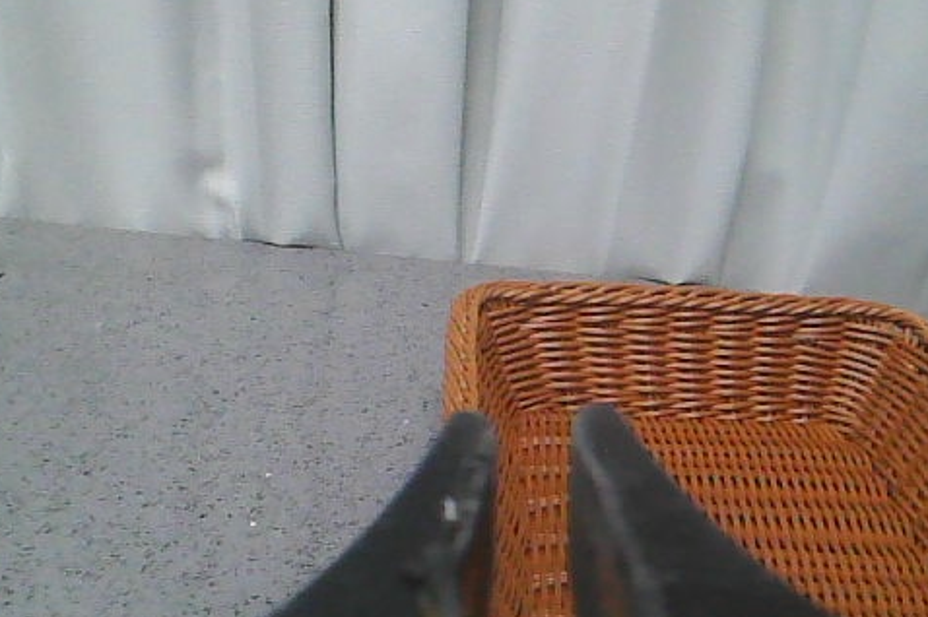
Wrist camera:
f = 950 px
Operator: How far does the arm still need to advance before the fingertips are even with the brown basket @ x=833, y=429? Report lengths in centimetres. Format: JSON
Robot: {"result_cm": 32.0}
Operator: How far left/right must the TCP travel to sit in line with the brown basket? Report lengths in centimetres. Format: JSON Positive means right.
Robot: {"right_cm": 15.6}
